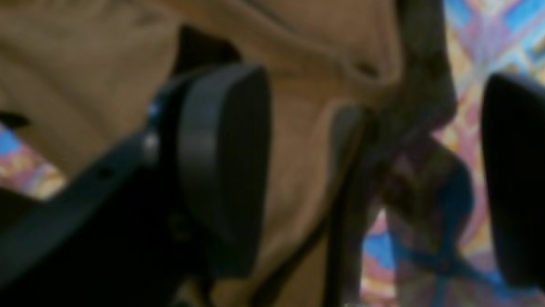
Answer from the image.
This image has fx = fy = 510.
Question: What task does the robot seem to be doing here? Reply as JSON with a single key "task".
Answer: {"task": "handling or folding a piece of cloth"}

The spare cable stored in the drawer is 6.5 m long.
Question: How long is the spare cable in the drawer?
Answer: The spare cable is 6.5 m long.

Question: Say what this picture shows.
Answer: A blurry close-up shows dark gripper parts around rumpled brown fabric on a colourful patterned surface.

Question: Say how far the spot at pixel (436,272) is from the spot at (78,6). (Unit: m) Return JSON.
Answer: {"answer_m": 0.159}

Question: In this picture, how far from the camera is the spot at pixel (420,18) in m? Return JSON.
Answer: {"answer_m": 0.161}

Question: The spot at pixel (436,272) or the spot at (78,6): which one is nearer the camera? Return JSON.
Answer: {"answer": "spot at pixel (436,272)"}

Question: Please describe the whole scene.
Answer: A brown, crumpled piece of fabric fills much of the view, with folds and dark shadows across it. Dark, blurry gripper parts appear at the left and at the right edge. Beneath the fabric is a surface with a colourful pattern that includes blue and reddish tones.

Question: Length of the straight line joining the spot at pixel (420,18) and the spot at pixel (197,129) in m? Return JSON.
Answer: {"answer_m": 0.106}

